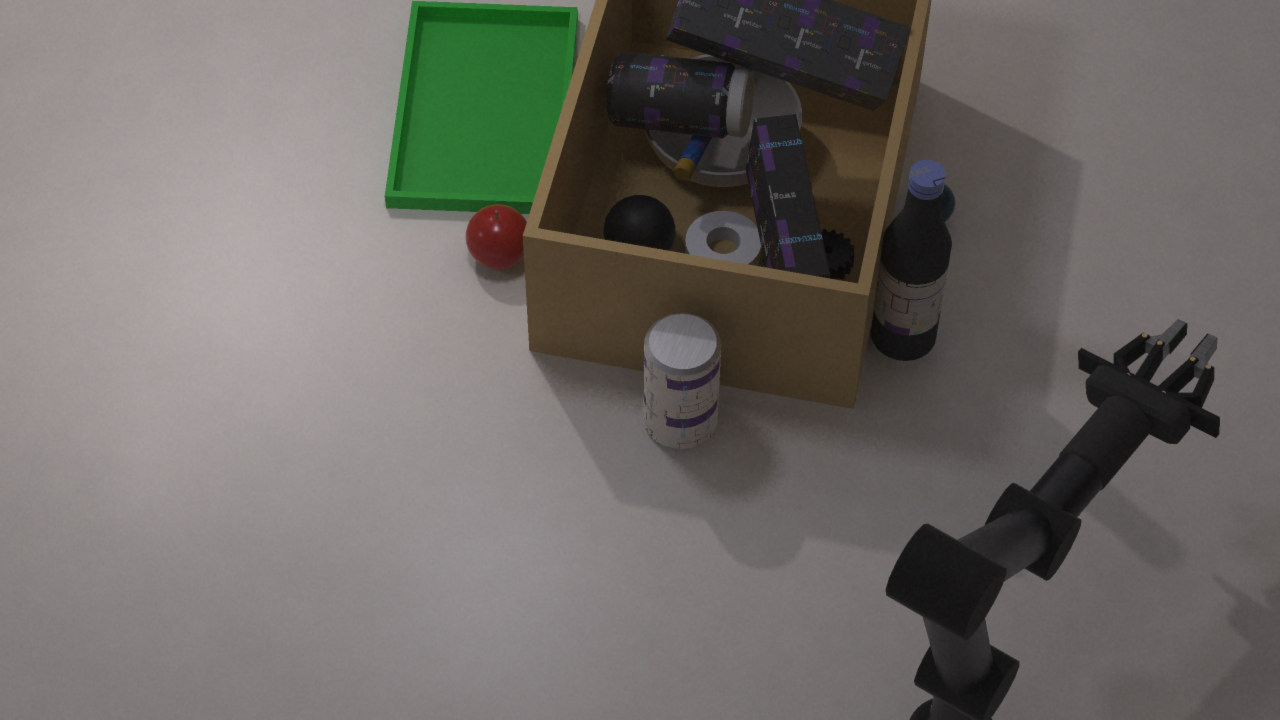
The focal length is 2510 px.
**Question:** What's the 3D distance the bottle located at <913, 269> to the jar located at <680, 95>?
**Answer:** The distance is about 0.29 m.

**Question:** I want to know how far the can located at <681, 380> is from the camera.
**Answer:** The can located at <681, 380> sits about 2.13 m away.

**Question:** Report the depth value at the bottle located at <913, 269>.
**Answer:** 2.17 m from the camera.

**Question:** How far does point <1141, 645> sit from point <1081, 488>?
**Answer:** The distance is about 0.18 m.

